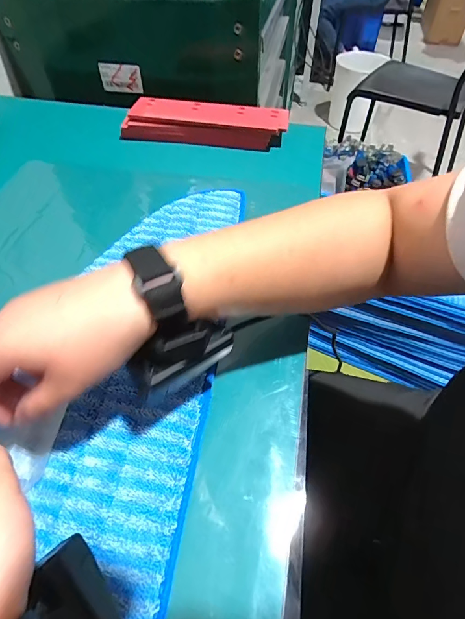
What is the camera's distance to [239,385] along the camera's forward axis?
0.31 metres

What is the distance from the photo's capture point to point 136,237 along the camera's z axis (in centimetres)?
40.8

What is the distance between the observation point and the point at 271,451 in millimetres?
278

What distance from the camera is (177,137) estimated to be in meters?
0.57

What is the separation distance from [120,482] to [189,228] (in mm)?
264

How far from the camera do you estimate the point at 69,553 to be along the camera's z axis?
0.608 ft

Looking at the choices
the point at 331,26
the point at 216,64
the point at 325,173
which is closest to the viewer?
the point at 216,64

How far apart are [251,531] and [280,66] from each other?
4.370 feet

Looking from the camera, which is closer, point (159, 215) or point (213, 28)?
point (159, 215)

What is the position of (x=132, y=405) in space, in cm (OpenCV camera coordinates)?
(-7.6, 7.3, 28.5)

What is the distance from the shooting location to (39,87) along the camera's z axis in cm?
72.8

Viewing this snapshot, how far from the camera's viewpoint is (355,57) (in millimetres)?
2097

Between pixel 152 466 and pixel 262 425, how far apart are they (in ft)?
0.28

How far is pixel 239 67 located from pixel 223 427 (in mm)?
623

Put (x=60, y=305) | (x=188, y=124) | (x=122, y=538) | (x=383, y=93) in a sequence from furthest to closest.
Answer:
(x=383, y=93) > (x=188, y=124) > (x=122, y=538) > (x=60, y=305)

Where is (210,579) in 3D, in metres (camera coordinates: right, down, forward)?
(-0.014, 0.165, 0.230)

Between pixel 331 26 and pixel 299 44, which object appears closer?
pixel 299 44

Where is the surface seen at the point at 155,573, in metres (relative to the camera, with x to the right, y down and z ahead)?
(-0.046, 0.157, 0.223)

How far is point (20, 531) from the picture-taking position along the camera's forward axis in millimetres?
158

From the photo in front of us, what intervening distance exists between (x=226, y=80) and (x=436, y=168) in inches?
48.96

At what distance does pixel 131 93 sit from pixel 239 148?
0.28 metres

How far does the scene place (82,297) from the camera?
0.698ft

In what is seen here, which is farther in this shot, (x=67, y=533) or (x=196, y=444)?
(x=196, y=444)
